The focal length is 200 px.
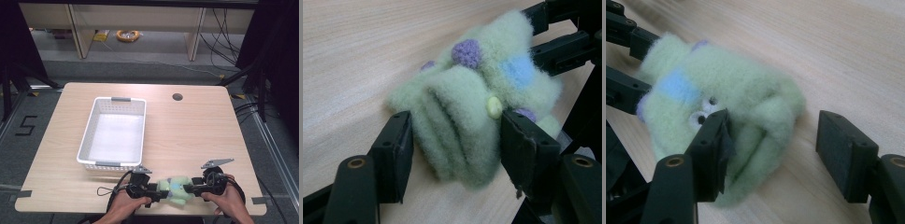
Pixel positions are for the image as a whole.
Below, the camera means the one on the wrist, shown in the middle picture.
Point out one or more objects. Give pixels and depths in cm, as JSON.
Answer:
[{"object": "toy", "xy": [468, 107], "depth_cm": 10.0}]

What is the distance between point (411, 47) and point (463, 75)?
0.168 feet

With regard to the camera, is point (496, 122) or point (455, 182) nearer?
point (496, 122)

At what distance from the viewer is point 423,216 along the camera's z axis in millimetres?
100

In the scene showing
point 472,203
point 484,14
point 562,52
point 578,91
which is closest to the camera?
point 472,203

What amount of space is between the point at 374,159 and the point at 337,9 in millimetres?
101

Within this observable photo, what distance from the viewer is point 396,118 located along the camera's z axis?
8.7 centimetres

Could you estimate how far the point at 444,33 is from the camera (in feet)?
0.53

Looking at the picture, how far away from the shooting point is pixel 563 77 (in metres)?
0.24

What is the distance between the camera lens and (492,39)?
0.12 m

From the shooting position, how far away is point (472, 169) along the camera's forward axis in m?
0.10

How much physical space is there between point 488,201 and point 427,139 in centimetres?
5.7

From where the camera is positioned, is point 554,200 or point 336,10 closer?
point 554,200

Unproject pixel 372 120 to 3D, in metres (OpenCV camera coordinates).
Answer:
(-0.042, 0.005, 0.103)

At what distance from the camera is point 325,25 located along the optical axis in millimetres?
108

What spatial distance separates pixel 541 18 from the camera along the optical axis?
0.553 feet

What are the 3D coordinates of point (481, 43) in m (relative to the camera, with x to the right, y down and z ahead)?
(0.016, -0.038, 0.113)

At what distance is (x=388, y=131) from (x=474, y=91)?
5.0 cm
